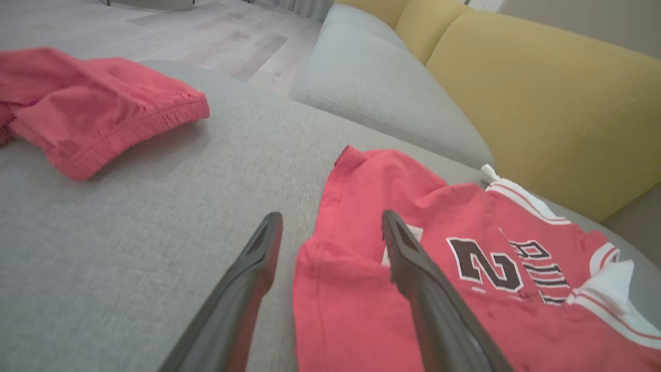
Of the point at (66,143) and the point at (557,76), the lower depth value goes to the point at (66,143).
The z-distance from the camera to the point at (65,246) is 5.6 inches.
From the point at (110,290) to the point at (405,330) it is 6.9 inches.
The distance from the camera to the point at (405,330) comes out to 6.3 inches.
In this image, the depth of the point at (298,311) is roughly 5.9 inches.
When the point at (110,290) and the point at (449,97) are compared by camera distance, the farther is the point at (449,97).
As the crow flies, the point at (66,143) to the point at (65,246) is 2.6 inches.
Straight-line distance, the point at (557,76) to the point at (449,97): 12.7 inches.
